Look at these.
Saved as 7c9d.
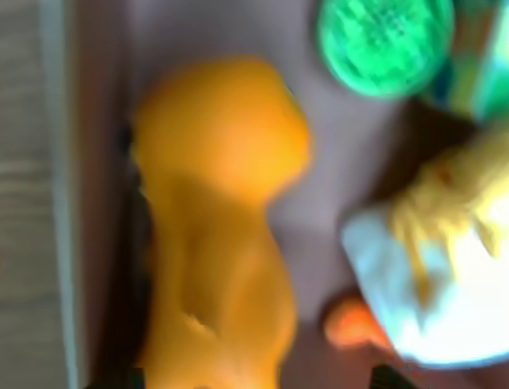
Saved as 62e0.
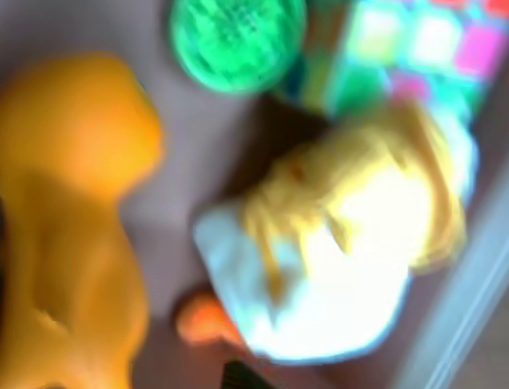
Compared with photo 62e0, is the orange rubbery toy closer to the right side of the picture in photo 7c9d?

yes

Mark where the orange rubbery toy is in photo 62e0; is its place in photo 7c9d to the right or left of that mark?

right

